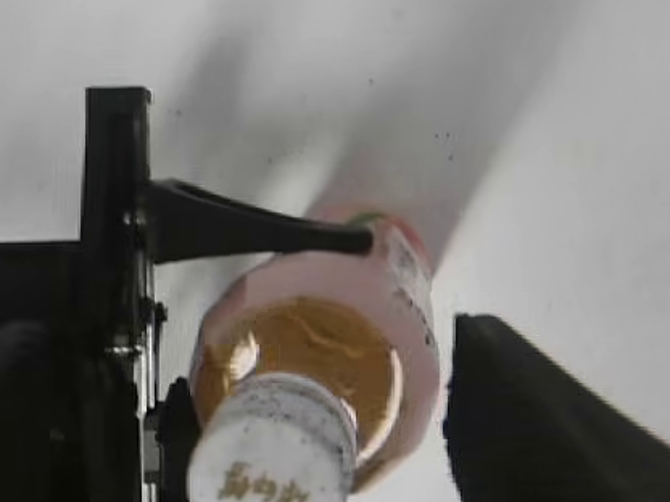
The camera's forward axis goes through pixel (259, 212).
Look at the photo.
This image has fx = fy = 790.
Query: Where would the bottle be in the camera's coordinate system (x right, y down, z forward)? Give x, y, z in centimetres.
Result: (1.2, 3.9, 13.5)
